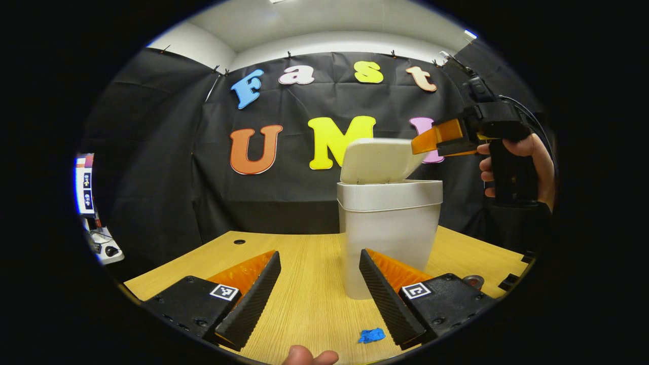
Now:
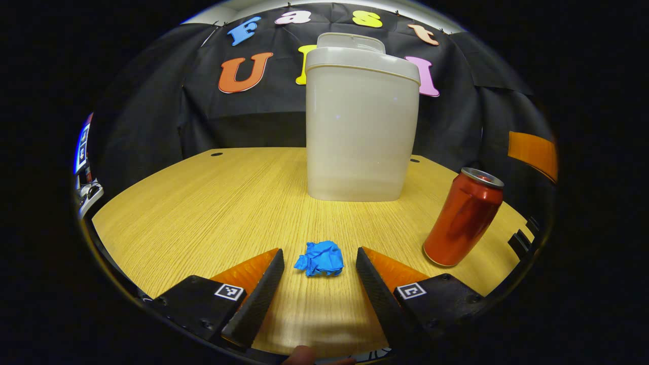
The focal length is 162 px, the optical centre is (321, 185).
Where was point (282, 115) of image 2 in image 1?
[300, 206]
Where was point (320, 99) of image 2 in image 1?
[364, 242]
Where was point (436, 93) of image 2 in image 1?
[440, 159]
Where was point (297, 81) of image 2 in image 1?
[311, 165]
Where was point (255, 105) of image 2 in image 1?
[272, 190]
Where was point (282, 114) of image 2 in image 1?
[300, 205]
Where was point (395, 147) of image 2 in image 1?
[420, 261]
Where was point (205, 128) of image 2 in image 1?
[221, 210]
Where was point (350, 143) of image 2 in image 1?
hidden
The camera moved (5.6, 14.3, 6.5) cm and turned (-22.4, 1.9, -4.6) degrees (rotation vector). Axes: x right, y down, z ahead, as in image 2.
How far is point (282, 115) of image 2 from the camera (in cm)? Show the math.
Match in image 1: (300, 206)
Lens distortion: too large to triangulate
Estimated depth ≈ 62.5 cm
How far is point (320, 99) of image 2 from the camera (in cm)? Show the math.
Match in image 1: (364, 242)
Lens distortion: too large to triangulate
Estimated depth ≈ 19.6 cm
